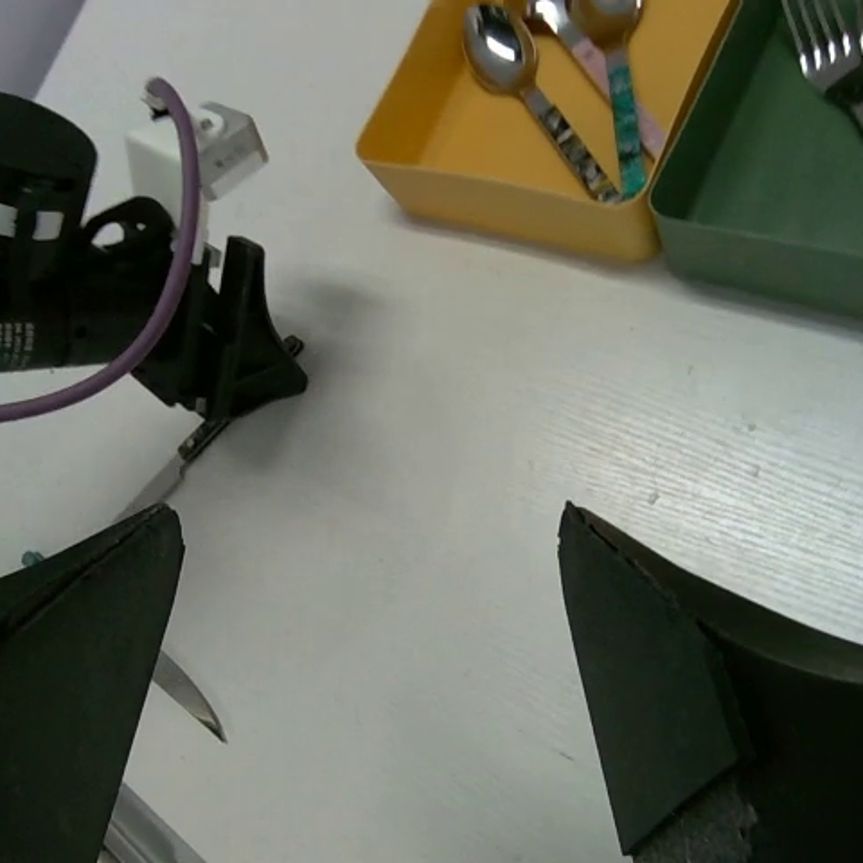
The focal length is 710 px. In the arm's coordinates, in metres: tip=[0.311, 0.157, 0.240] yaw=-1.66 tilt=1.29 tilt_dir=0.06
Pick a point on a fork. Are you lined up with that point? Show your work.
Fork: at (833, 63)
Going straight down, the gripper lands at: (596, 628)
Offset right in the picture ≈ 0.149 m
Offset up in the picture ≈ 0.270 m
Picture right, in the arm's axes = (cos(yaw), sin(yaw)) = (cos(-1.66), sin(-1.66)) = (-0.089, -0.996)
Picture up, in the arm's axes = (-sin(yaw), cos(yaw)) = (0.996, -0.089)
Move = offset right * picture right + offset up * picture up = 0.149 * (-0.089, -0.996) + 0.270 * (0.996, -0.089) = (0.256, -0.172) m
Goal = tip + move = (0.311, 0.157) + (0.256, -0.172) = (0.567, -0.015) m
Length of the move = sqrt(0.256^2 + (-0.172)^2) = 0.308 m
Lined up (within 0.02 m)? 0.308 >= 0.02, so no
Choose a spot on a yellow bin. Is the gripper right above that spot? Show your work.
Yellow bin: at (461, 153)
Going straight down, the gripper lands at: (596, 628)
Offset right in the picture ≈ -0.058 m
Offset up in the picture ≈ 0.302 m
Picture right, in the arm's axes = (cos(yaw), sin(yaw)) = (cos(-1.66), sin(-1.66)) = (-0.089, -0.996)
Picture up, in the arm's axes = (-sin(yaw), cos(yaw)) = (0.996, -0.089)
Move = offset right * picture right + offset up * picture up = -0.058 * (-0.089, -0.996) + 0.302 * (0.996, -0.089) = (0.306, 0.031) m
Goal = tip + move = (0.311, 0.157) + (0.306, 0.031) = (0.617, 0.188) m
Length of the move = sqrt(0.306^2 + 0.031^2) = 0.308 m
Lined up (within 0.02 m)? 0.308 >= 0.02, so no
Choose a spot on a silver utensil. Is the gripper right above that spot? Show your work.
Silver utensil: at (497, 36)
Going straight down, the gripper lands at: (596, 628)
Offset right in the picture ≈ -0.021 m
Offset up in the picture ≈ 0.360 m
Picture right, in the arm's axes = (cos(yaw), sin(yaw)) = (cos(-1.66), sin(-1.66)) = (-0.089, -0.996)
Picture up, in the arm's axes = (-sin(yaw), cos(yaw)) = (0.996, -0.089)
Move = offset right * picture right + offset up * picture up = -0.021 * (-0.089, -0.996) + 0.360 * (0.996, -0.089) = (0.360, -0.011) m
Goal = tip + move = (0.311, 0.157) + (0.360, -0.011) = (0.671, 0.146) m
Length of the move = sqrt(0.360^2 + (-0.011)^2) = 0.360 m
Lined up (within 0.02 m)? 0.360 >= 0.02, so no
